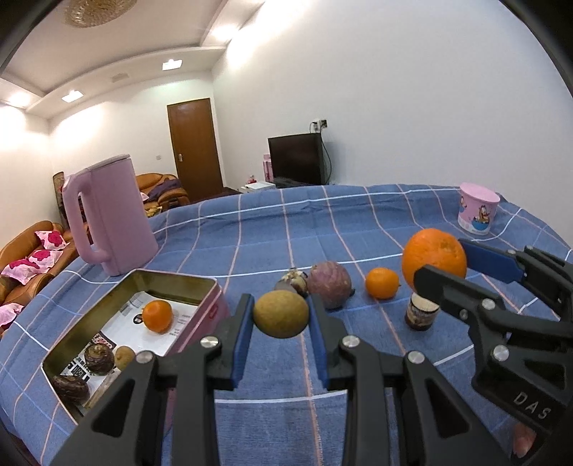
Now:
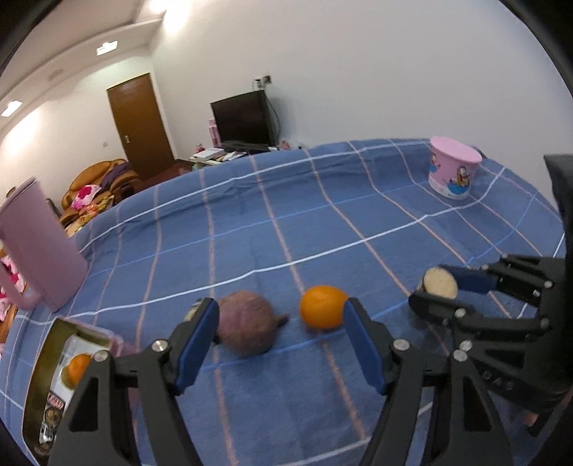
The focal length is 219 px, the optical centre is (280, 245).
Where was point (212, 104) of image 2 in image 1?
[269, 139]
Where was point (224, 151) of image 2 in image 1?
[275, 186]
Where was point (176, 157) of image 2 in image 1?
[225, 185]
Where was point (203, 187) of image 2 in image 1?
[282, 202]
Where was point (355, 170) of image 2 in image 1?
[401, 207]
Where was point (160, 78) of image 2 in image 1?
[219, 105]
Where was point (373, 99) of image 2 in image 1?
[417, 152]
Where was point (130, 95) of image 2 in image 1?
[188, 116]
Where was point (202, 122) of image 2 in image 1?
[257, 155]
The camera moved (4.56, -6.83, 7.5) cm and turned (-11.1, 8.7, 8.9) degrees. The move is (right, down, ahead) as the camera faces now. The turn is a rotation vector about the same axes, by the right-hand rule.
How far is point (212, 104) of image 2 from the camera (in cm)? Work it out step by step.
Same point in image 1: (269, 139)
Lens distortion: too large to triangulate
Depth by eye ≈ 166.3 cm
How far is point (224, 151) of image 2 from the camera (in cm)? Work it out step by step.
Same point in image 1: (275, 186)
Lens distortion: too large to triangulate
Depth by eye ≈ 190.9 cm
